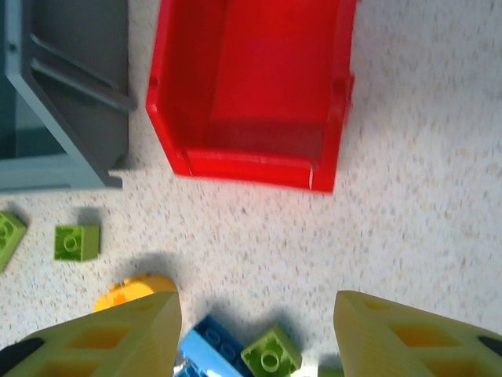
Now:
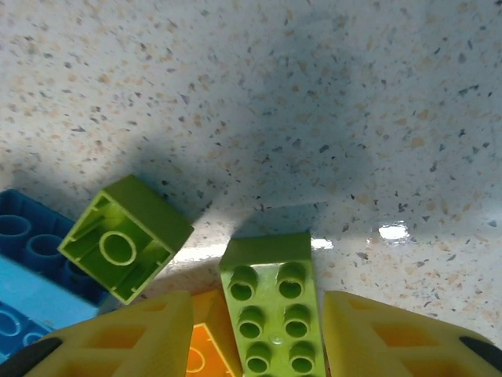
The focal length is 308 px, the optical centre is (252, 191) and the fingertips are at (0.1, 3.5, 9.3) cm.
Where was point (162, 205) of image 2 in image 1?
[290, 341]
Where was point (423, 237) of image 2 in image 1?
out of view
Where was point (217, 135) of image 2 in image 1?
[322, 313]
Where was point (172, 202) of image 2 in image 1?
[292, 340]
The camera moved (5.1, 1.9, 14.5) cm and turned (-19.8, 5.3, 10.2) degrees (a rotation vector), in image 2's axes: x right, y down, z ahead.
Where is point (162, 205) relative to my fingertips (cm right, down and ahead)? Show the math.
Same point in image 1: (290, 341)
Lens distortion: small
With the camera's turn undone = (290, 341) rotated by (19.8, -5.3, -10.2) degrees = (273, 218)
Parallax in x = 273 − 162 = 111 px
Pixels from centre = 273 − 252 = 21 px
Depth = (focal length × move right − pixels from centre × move ahead) ÷ parallax = (308 × 5.1 − 21 × 14.5) ÷ 111 = (1570.8 − 304.5) ÷ 111 = 1266.3 ÷ 111 = 11.4 cm
Right of the camera = (x − centre x) × depth ÷ focal length = (162 − 252) × 11.4 ÷ 308 = -3.3 cm
Down from the camera = (y − centre y) × depth ÷ focal length = (205 − 191) × 11.4 ÷ 308 = 0.5 cm
From the fingertips = (right, down, depth) − fingertips = (-3.3, 0.5, 11.4) − (0.1, 3.5, 9.3) = (-3.4, -3.0, 2.1) cm
Between the fingers? no
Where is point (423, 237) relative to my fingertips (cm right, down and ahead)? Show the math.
Same point in image 1: out of view, so can't triangulate
Depth by eye ≈ 10.9 cm
Right of the camera = (x − centre x) × depth ÷ focal length = (423 − 252) × 10.9 ÷ 308 = 6.1 cm
Down from the camera = (y − centre y) × depth ÷ focal length = (237 − 191) × 10.9 ÷ 308 = 1.6 cm
From the fingertips = (right, down, depth) − fingertips = (6.1, 1.6, 10.9) − (0.1, 3.5, 9.3) = (6.0, -1.9, 1.6) cm
Between the fingers? no
